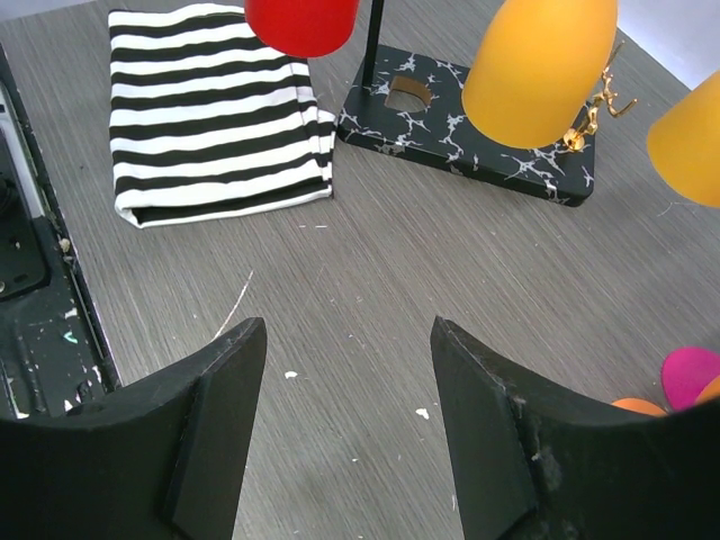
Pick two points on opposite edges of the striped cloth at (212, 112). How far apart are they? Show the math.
True size ≈ 20.1 cm
Opposite edges: (110, 120), (317, 104)
Apparent size = √((317 − 110)² + (120 − 104)²) = 208 px
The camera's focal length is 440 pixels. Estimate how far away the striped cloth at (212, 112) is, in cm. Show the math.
Distance = focal length × true size ÷ apparent size = 440 × 20.1 ÷ 208 = 42.5 cm
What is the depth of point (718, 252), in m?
0.43
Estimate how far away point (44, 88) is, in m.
0.45
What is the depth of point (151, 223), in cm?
38.8
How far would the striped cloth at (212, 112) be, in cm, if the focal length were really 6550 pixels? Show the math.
Distance = focal length × true size ÷ apparent size = 6550 × 20.1 ÷ 208 = 633.0 cm
